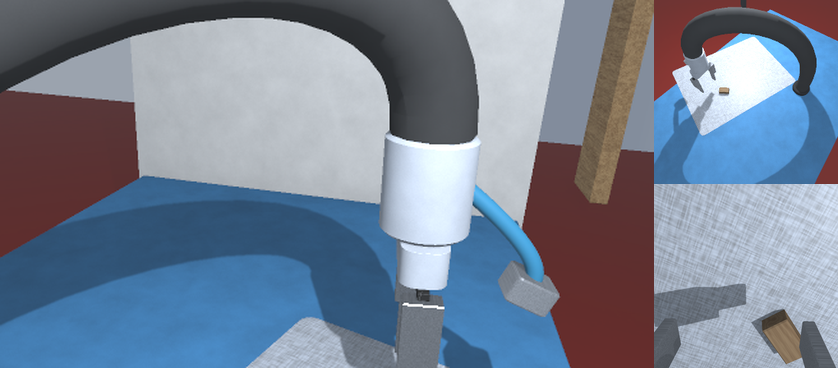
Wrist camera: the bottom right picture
How far off is the block seen at (782,335) from whoever took this picture (cm)? Format: JSON
Answer: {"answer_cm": 18.5}
Give me the range from the camera to the point at (741,258). Answer in cm. Format: JSON
Answer: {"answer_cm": 17.9}
What's the as-the-crow-flies distance from the point at (679,217) to the block seen at (782,335) (cm)? Format: JSON
Answer: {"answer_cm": 15.1}
Is distance camera to the point at (679,217) smaller than 20 cm? Format: JSON
Answer: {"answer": true}
Tell me the distance from the camera to the point at (809,294). Answer in cm. Format: JSON
Answer: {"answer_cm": 18.9}
How far back from the lens is the point at (739,302) (cm)? Format: JSON
Answer: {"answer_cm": 19.7}
Tell me the distance from the viewpoint to the point at (821,263). Answer in cm. Format: JSON
Answer: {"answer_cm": 17.7}
